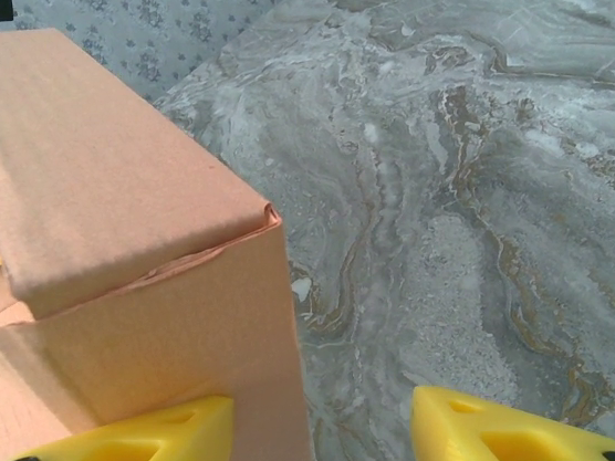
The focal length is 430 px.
Operator: How far would my fingertips travel in a straight line to get to the box @ x=138, y=297 (millimeters)? A rough figure will do.
Robot: about 47 mm
